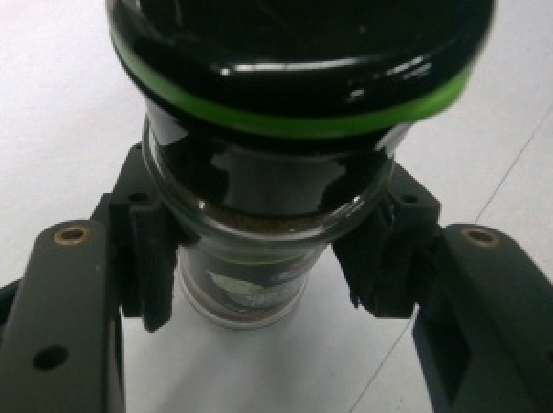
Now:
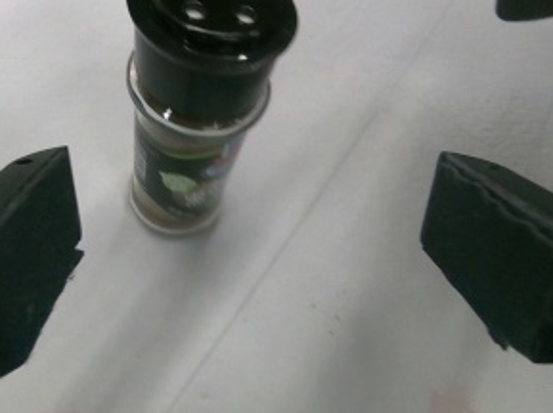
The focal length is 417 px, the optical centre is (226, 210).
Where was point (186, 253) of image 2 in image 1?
[254, 351]
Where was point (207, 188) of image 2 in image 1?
[279, 288]
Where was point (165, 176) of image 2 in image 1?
[217, 278]
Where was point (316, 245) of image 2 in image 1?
hidden
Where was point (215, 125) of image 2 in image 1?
[290, 228]
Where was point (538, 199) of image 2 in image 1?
on the gripper
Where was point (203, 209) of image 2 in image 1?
[274, 304]
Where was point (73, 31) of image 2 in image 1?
hidden
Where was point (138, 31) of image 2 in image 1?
moved
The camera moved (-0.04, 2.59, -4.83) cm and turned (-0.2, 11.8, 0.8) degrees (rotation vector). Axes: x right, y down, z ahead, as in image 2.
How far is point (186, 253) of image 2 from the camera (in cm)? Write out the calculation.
Match in image 1: (254, 351)
Lens distortion: small
Corrected for the turn = (254, 351) rotated by (0.2, -11.8, -0.8) degrees = (170, 351)
Shift in y = 351 - 253 = 98 px
Pixels from centre = 351 - 210 = 141 px
Depth = (focal length * move down - pixels from centre * move ahead) / shift = (417 * 2.59 - 141 * (-4.83)) / 98 = (1080.03 - (-681.03)) / 98 = 1761.06 / 98 = 18.0 cm
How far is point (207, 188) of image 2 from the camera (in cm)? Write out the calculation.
Match in image 1: (279, 288)
Lens distortion: small
Corrected for the turn = (279, 288) rotated by (0.2, -11.8, -0.8) degrees = (194, 286)
Shift in y = 286 - 188 = 98 px
Pixels from centre = 286 - 210 = 76 px
Depth = (focal length * move down - pixels from centre * move ahead) / shift = (417 * 2.59 - 76 * (-4.83)) / 98 = (1080.03 - (-367.08)) / 98 = 1447.11 / 98 = 14.8 cm
